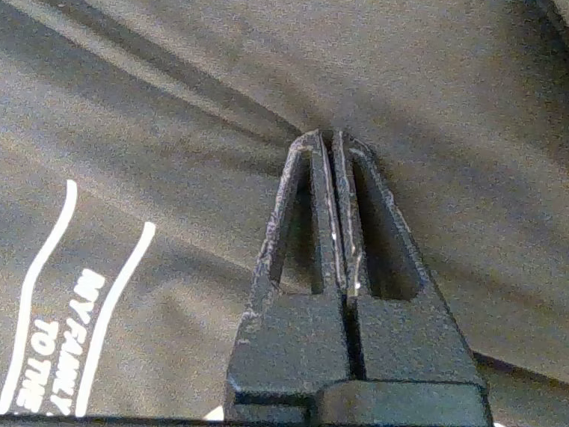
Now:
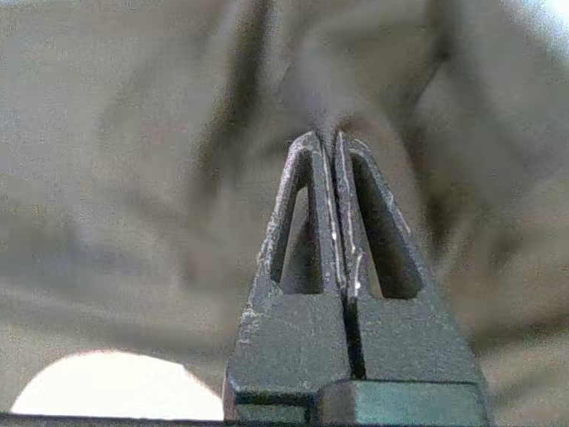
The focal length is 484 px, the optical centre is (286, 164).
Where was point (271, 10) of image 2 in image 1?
out of view
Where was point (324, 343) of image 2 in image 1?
on the gripper
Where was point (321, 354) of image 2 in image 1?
on the gripper
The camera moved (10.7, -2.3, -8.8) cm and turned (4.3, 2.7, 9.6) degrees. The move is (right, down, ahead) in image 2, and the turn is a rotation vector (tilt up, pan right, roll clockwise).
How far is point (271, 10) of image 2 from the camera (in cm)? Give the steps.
Same point in image 1: out of view, so can't triangulate
Estimated depth ≈ 17.9 cm
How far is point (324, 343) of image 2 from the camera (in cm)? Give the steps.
Same point in image 1: it moves with the camera, so can't triangulate
Estimated depth ≈ 7.4 cm
